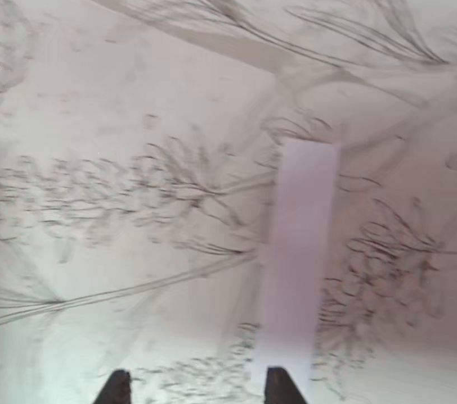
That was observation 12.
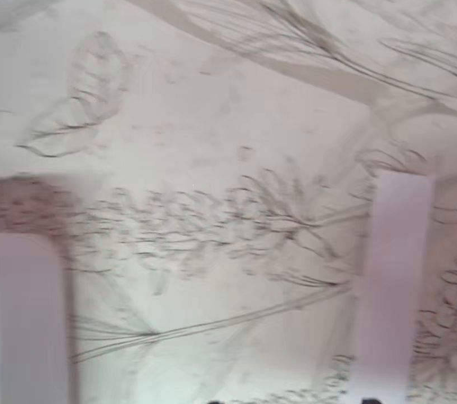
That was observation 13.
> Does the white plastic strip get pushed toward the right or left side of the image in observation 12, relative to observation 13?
left
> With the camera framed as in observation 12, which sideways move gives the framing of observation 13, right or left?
left
